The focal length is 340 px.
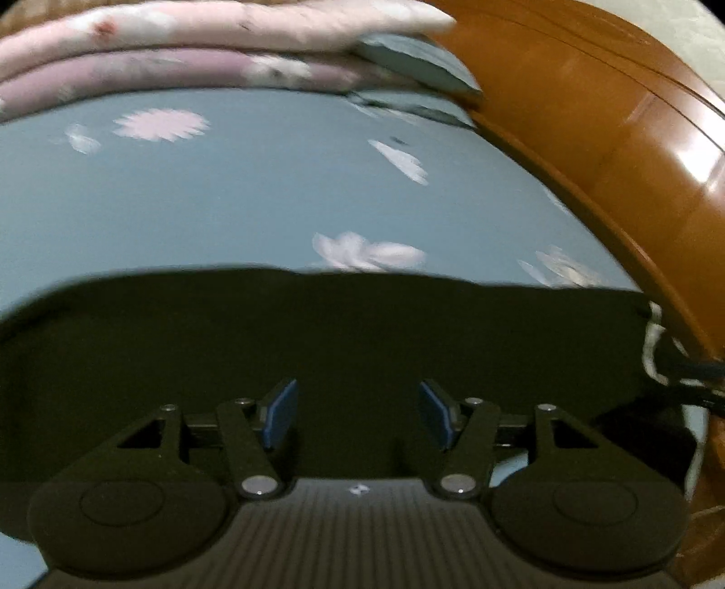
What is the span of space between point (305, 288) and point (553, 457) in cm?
22.7

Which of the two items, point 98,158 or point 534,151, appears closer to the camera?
point 98,158

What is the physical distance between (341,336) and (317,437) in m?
0.081

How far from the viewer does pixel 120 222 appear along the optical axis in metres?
0.259

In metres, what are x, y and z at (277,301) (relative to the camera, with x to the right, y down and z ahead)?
(-0.061, -0.002, 0.249)

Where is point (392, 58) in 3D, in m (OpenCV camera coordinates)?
(0.088, -0.647, 0.709)

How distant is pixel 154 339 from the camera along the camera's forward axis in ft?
0.630

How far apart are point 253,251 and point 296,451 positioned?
183 mm

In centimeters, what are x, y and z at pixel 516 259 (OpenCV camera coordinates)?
(23.0, -6.7, 45.0)

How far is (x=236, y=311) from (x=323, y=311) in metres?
0.066

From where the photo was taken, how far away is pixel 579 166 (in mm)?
715

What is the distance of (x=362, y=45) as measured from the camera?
0.660m

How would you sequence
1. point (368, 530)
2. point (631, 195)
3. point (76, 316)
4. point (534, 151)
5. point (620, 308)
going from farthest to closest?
point (534, 151) > point (631, 195) > point (620, 308) > point (76, 316) > point (368, 530)

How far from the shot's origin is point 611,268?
615 mm

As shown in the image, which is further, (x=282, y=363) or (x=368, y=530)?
(x=282, y=363)

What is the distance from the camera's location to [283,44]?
596mm

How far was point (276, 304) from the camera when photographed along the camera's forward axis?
0.810 feet

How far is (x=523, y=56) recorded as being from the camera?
2.523 ft

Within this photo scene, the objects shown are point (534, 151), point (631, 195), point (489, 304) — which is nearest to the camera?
point (489, 304)

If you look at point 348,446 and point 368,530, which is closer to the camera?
point 368,530

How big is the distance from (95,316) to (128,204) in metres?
0.158

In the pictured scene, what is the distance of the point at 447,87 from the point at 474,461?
1092 millimetres

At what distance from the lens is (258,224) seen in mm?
316
